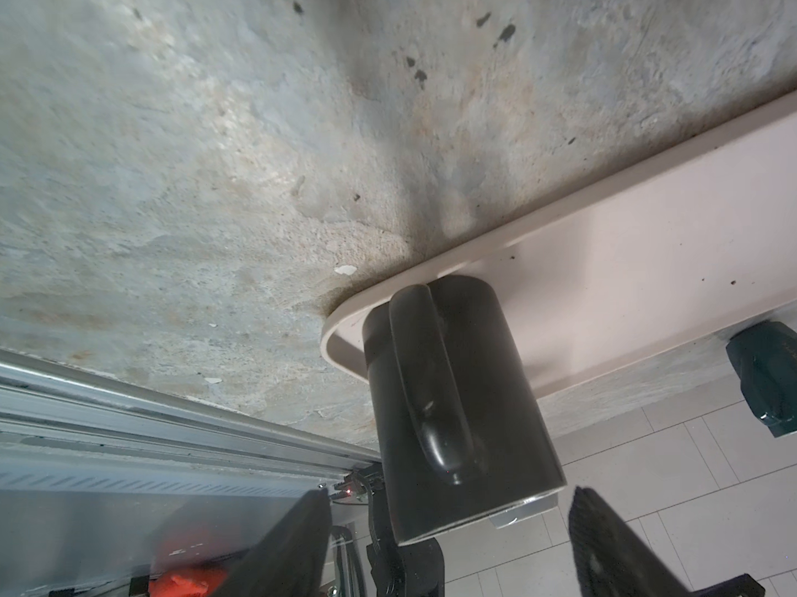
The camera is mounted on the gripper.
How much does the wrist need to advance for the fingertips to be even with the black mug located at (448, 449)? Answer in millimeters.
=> roughly 19 mm
